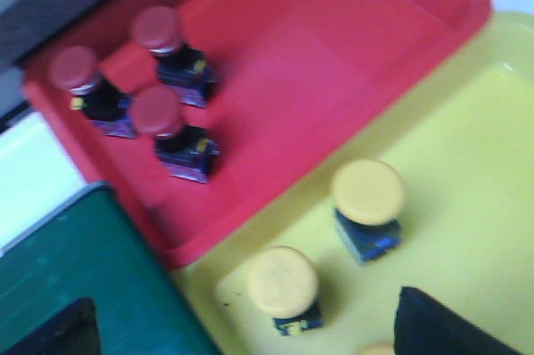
[request] If this image were rotated 180 degrees, which side of the gripper would the yellow button near (368,189) be on, left or right?
(A) left
(B) right
[reply] A
[request] In a horizontally flipped, selfie-style version of this photo, is the yellow button near (368,189) on the right or left?
(A) right
(B) left
[reply] B
[request] If this photo were placed immediately to the right of another photo, would the yellow tray near (456,137) be closer to the join than to this photo's outer edge?
(A) no
(B) yes
[reply] A
